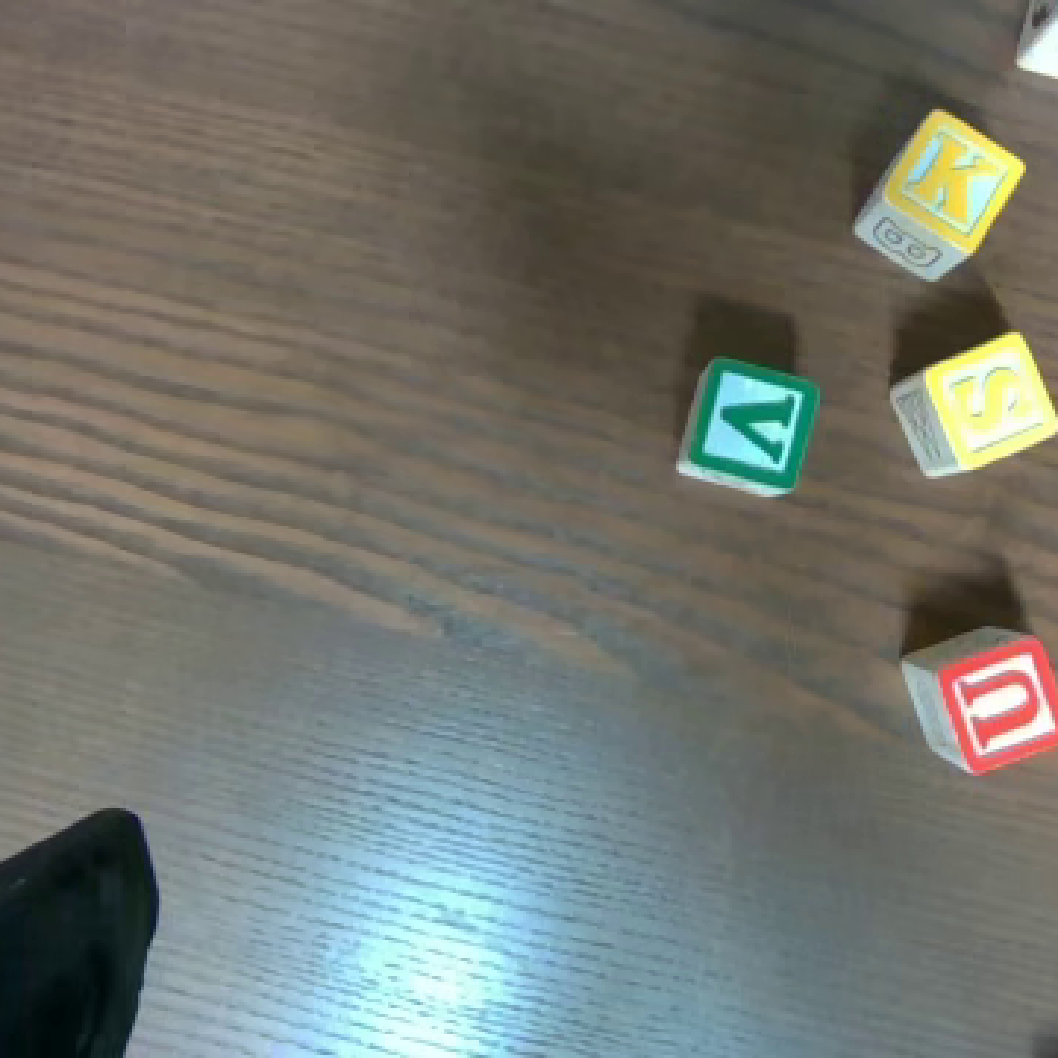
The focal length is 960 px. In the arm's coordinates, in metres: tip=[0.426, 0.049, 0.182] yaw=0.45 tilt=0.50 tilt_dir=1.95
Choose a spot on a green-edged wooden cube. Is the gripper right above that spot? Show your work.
Green-edged wooden cube: at (756, 407)
Going straight down, the gripper lands at: (577, 674)
Error right in the picture ≈ 0.047 m
Error up in the picture ≈ 0.075 m
Picture right, in the arm's axes = (cos(yaw), sin(yaw)) = (cos(0.45), sin(0.45)) = (0.900, 0.435)
Picture up, in the arm's axes = (-sin(yaw), cos(yaw)) = (-0.435, 0.900)
Move = error right × picture right + error up × picture up = 0.047 × (0.900, 0.435) + 0.075 × (-0.435, 0.900) = (0.010, 0.088) m
New position = tip + move = (0.426, 0.049) + (0.010, 0.088) = (0.436, 0.137) m
Distance to move = √(0.010² + 0.088²) = 0.089 m
Lined up (within 0.02 m)? 0.089 ≥ 0.02, so no
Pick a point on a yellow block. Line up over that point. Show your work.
Yellow block: at (953, 180)
Going straight down, the gripper lands at: (577, 674)
Error right in the picture ≈ 0.101 m
Error up in the picture ≈ 0.138 m
Picture right, in the arm's axes = (cos(yaw), sin(yaw)) = (cos(0.45), sin(0.45)) = (0.900, 0.435)
Picture up, in the arm's axes = (-sin(yaw), cos(yaw)) = (-0.435, 0.900)
Move = error right × picture right + error up × picture up = 0.101 × (0.900, 0.435) + 0.138 × (-0.435, 0.900) = (0.031, 0.168) m
New position = tip + move = (0.426, 0.049) + (0.031, 0.168) = (0.457, 0.217) m
Distance to move = √(0.031² + 0.168²) = 0.171 m
Lined up to begin with (within 0.02 m)? 0.171 ≥ 0.02, so no
